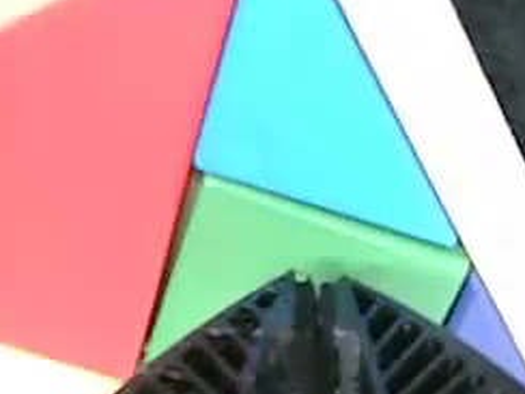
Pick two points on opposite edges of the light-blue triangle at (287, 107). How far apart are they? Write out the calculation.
True size: about 2.6 cm
Endpoints: (196, 154), (368, 66)
Apparent size = sqrt((368 - 196)^2 + (154 - 66)^2) = 193 px
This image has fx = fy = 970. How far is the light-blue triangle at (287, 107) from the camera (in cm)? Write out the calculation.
Distance from the camera = focal length * true size / apparent size = 970 * 2.6 / 193 = 13.1 cm
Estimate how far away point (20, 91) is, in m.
0.125
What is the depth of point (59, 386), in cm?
14.8
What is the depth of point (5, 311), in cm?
14.1
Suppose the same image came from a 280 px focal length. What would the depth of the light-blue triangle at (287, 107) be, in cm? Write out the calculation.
Distance from the camera = focal length * true size / apparent size = 280 * 2.6 / 193 = 3.8 cm
